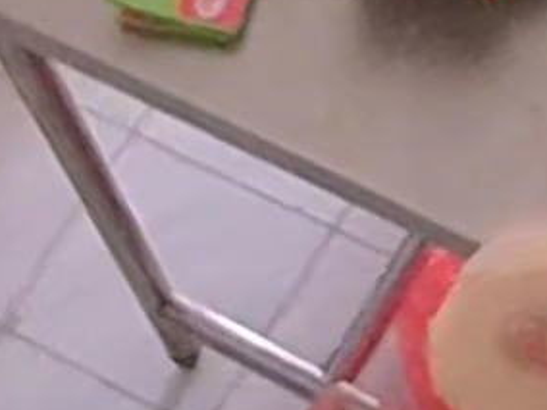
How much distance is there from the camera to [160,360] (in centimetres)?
175.9

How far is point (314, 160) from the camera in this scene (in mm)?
915

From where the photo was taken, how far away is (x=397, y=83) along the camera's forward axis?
935 millimetres

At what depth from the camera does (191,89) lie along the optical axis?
3.161 ft

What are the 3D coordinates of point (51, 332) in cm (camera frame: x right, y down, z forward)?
(-26.7, 15.3, 177.6)

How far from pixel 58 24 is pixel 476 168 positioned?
30.2cm

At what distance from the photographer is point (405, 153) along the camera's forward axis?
2.986ft

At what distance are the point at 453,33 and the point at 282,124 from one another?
0.128 meters

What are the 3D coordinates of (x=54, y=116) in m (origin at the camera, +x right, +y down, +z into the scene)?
(-0.180, -0.073, 1.216)

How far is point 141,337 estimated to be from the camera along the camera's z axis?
1759 mm

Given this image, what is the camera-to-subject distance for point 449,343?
0.512 meters

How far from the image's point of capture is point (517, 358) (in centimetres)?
50.6

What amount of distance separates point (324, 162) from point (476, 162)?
9.6cm

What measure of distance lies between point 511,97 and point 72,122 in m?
0.440

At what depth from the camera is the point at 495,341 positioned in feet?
1.665

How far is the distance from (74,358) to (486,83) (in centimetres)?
95.7

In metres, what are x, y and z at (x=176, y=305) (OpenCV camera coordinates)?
(-0.102, 0.106, 1.549)

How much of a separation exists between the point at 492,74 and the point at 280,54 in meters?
0.144
